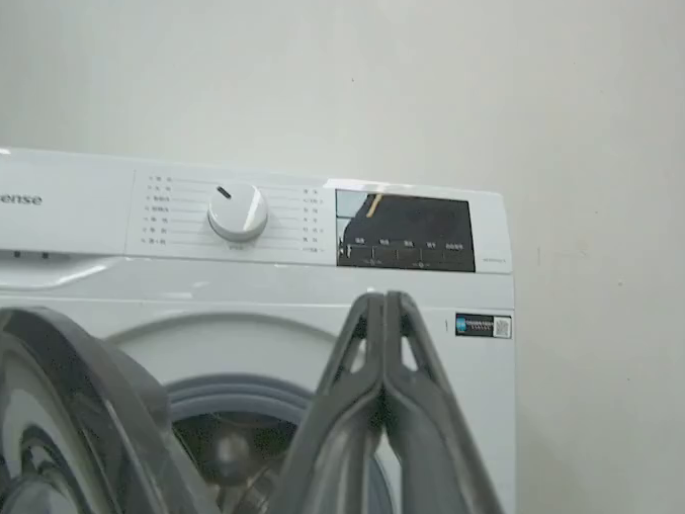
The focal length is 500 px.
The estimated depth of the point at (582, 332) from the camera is 110.5 centimetres.
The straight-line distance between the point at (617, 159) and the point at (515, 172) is 27.6 centimetres.
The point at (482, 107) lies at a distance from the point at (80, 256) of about 93.5 centimetres.
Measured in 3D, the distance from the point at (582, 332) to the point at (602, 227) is 25.9 centimetres.
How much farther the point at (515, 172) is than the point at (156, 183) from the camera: 63.4 centimetres.
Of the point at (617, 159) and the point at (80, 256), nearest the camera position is the point at (80, 256).
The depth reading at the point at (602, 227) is 113.3 centimetres.
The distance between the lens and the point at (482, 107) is 113.2 centimetres.
